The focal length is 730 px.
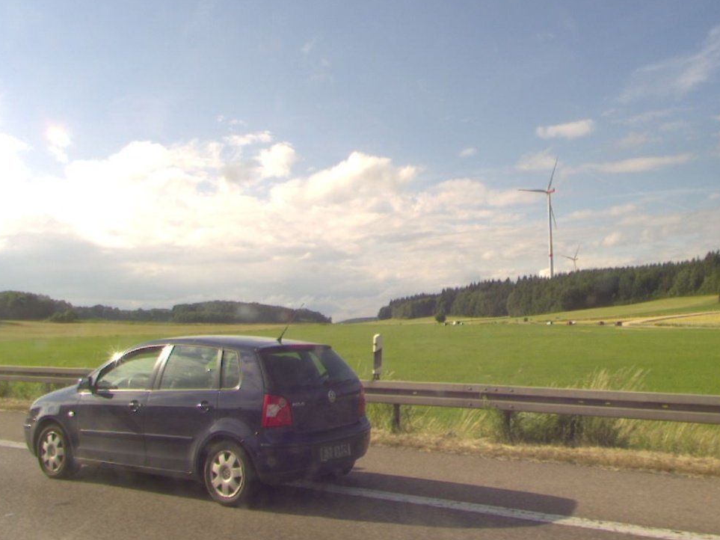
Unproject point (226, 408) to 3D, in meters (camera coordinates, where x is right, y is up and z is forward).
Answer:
(-1.14, -1.15, 6.38)

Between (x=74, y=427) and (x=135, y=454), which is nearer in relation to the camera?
(x=135, y=454)

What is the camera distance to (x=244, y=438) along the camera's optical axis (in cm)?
625

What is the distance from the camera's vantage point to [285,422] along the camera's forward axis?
609 cm

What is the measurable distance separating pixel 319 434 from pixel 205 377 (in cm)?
266

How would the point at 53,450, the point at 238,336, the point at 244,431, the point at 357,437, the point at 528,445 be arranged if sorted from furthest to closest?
the point at 528,445 → the point at 53,450 → the point at 238,336 → the point at 357,437 → the point at 244,431

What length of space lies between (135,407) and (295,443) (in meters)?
1.83

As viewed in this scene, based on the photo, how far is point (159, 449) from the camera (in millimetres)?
6791

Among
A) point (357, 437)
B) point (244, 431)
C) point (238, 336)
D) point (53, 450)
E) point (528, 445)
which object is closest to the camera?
point (244, 431)

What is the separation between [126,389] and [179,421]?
1.04 m

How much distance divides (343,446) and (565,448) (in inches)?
144

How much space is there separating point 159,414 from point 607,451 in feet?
16.3

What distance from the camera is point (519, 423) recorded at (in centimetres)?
925

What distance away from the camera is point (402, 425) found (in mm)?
10120

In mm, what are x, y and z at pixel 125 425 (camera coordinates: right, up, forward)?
(-2196, -1412, 7025)

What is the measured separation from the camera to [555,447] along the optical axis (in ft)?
28.8

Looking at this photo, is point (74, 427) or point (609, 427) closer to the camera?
point (74, 427)

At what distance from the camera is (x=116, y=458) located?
23.3 ft

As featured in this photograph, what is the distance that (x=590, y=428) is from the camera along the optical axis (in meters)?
9.22

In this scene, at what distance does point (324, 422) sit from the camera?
642 centimetres

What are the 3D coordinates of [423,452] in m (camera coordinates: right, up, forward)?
(0.79, -2.18, 9.03)

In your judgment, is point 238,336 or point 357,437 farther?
point 238,336

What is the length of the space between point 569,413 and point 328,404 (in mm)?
3587
